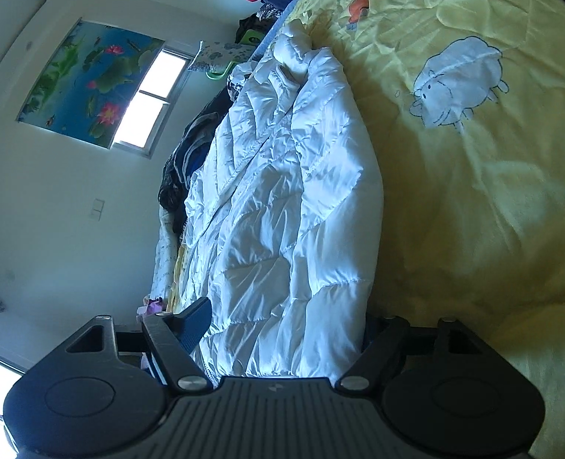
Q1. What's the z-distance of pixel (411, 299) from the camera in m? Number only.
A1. 0.124

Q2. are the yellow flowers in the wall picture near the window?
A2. Flowers are pinkish red, not yellow

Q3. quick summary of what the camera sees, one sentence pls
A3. A tilted view of a room with a puffy white quilted item lying on yellow animal-print fabric, black gripper fingers at the bottom edge, and a window and a flower picture in the background.

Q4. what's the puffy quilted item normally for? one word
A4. Warmth

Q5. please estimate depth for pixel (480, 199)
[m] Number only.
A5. 0.102

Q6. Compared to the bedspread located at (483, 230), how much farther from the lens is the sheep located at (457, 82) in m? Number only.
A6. 0.021

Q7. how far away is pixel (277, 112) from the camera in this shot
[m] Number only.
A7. 0.328

